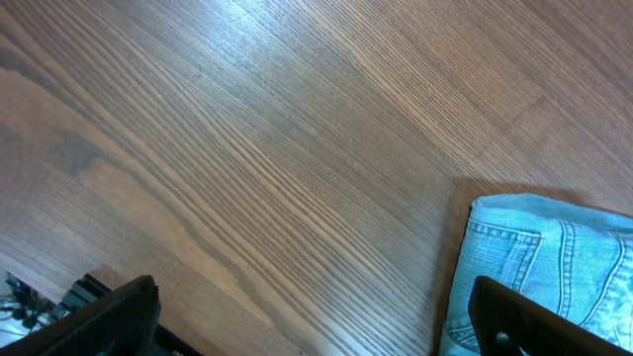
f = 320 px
(1) How far from the camera would you say the point at (x=142, y=206) is? Give it in centimetres. Just the number.
Solution: 33.7
(2) How far from the camera would you say the point at (x=253, y=176) is? Give it in centimetres. Just the number.
Solution: 32.8
(3) How far from the camera would you say the point at (x=407, y=152) is? Give it in centimetres. Just the number.
Solution: 32.0
(4) How far from the camera would you say the point at (x=617, y=65) is? Give it in centimetres. Just the number.
Solution: 30.0
(5) How far from the camera would you say the point at (x=514, y=76) is? Give it in centimetres. Just the number.
Solution: 30.3
